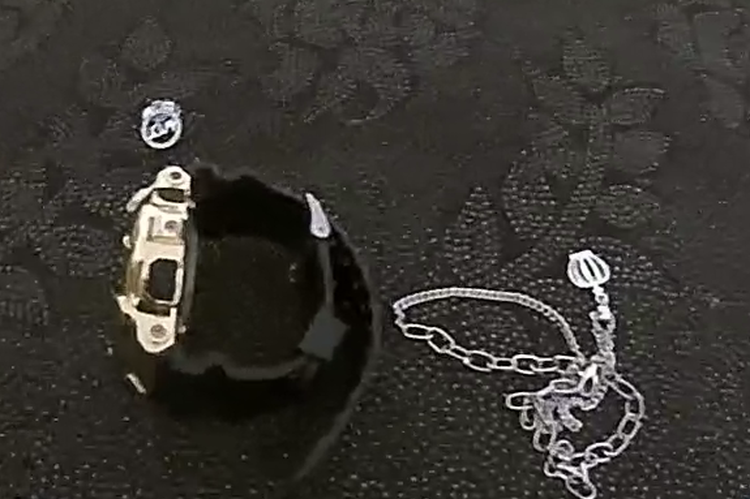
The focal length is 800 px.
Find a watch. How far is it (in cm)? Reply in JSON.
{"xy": [245, 299], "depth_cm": 22.2}
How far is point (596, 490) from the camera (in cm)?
20.2
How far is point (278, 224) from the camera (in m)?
0.219
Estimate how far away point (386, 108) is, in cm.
26.5
